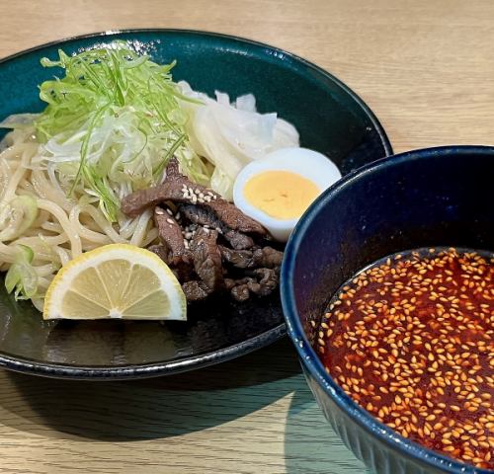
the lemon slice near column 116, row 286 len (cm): 5.5
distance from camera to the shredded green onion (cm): 44.8
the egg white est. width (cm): 4.7
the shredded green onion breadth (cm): 7.3
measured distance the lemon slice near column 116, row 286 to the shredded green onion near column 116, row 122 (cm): 8.3
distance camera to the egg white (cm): 46.8
